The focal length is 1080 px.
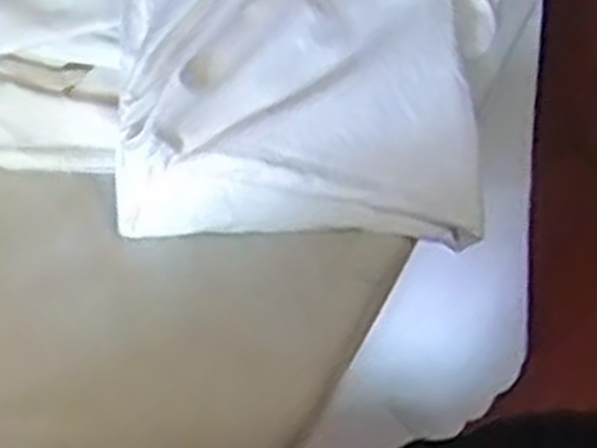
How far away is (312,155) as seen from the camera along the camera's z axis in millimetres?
533

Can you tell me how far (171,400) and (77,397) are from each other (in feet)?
0.13

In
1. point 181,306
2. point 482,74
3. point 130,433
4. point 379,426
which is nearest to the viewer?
point 130,433

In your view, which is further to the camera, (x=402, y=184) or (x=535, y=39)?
(x=535, y=39)

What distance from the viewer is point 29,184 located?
1.755 feet

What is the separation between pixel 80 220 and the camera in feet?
1.71

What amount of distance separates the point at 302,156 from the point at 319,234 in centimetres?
4.0

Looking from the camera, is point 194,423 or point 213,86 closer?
point 194,423

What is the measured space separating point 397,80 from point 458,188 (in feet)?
0.21

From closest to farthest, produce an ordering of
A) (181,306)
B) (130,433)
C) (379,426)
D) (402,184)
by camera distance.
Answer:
(130,433), (181,306), (402,184), (379,426)

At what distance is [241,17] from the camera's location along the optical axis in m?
0.54

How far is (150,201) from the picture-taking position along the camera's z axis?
514mm

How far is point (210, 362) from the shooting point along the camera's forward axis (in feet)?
1.55

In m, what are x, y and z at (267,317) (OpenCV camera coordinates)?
(-0.014, 0.043, 0.500)

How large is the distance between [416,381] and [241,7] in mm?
493

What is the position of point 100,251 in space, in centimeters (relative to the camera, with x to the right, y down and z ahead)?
(-9.3, 1.3, 50.6)

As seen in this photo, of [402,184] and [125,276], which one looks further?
[402,184]

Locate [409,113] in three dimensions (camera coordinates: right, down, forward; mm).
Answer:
(57, -57, 564)

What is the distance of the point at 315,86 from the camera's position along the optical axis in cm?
55.0

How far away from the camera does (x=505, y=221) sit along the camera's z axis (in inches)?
33.18

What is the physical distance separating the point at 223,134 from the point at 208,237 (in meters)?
0.05

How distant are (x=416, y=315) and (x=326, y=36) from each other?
39.3cm

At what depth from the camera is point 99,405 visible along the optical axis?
17.50 inches
